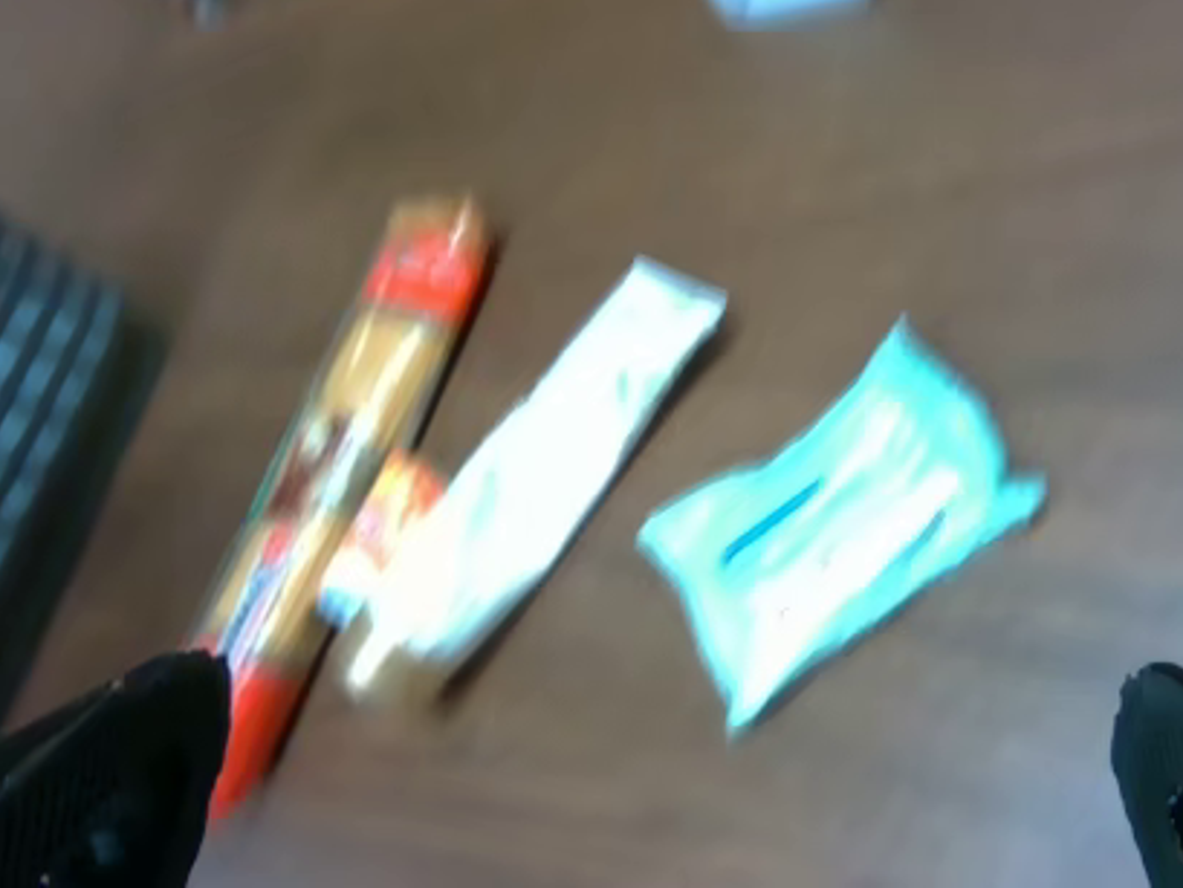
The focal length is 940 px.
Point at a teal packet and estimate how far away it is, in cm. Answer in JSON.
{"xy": [811, 539], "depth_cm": 31.9}
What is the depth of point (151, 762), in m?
0.083
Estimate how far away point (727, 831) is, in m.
0.318
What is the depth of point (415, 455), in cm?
48.1
